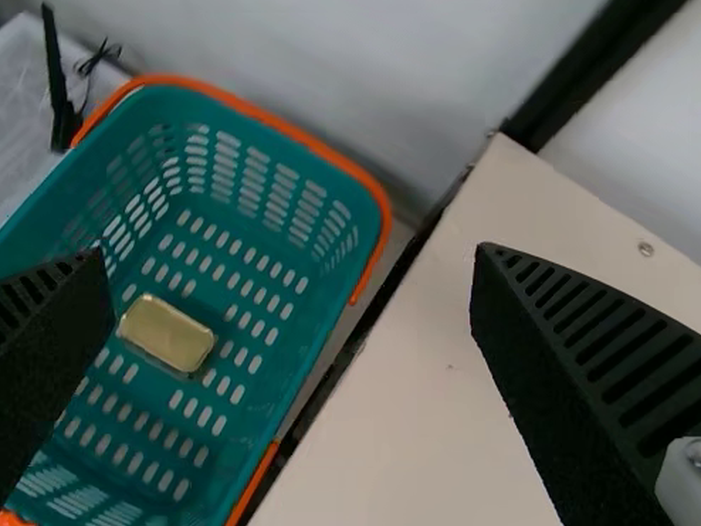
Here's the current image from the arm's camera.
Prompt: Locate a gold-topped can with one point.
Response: 166,335

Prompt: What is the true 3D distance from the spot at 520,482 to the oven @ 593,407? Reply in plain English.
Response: I can't see the oven here.

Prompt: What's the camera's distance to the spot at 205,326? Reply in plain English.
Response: About 60.0 centimetres from the camera.

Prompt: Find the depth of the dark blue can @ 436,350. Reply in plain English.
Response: This photo doesn't show any dark blue can.

